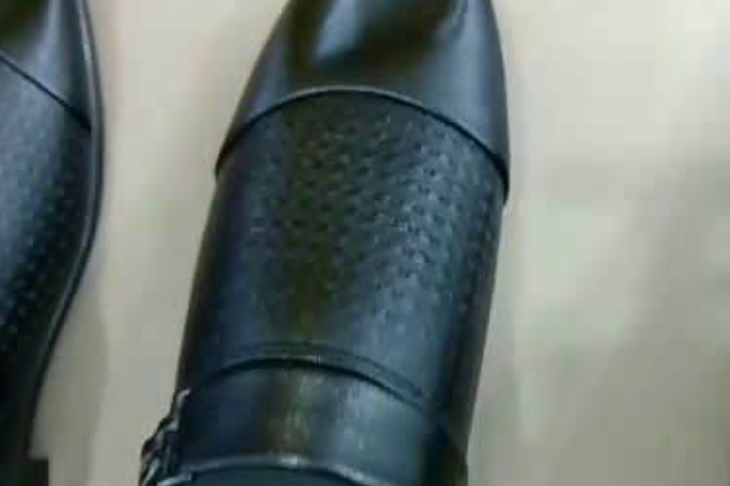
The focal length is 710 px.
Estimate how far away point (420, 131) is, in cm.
16.8
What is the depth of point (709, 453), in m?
0.22
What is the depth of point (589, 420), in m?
0.22
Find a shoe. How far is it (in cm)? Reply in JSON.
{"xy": [309, 446], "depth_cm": 13.3}
